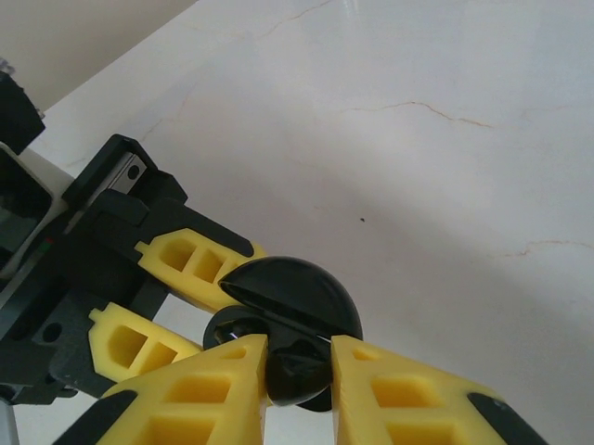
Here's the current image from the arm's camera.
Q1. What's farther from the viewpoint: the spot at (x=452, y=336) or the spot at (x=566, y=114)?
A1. The spot at (x=566, y=114).

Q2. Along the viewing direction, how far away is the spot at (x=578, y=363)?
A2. 18.8cm.

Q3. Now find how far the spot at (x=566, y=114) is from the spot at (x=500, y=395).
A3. 20.6cm.

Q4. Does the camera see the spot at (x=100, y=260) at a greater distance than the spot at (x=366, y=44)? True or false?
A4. False.

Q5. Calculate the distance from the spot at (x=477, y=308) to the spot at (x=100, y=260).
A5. 20.2cm.

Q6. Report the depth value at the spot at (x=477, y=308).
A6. 21.6cm.

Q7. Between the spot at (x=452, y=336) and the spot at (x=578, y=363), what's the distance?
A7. 6.1cm.

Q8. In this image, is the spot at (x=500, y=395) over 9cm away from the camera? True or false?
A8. True.

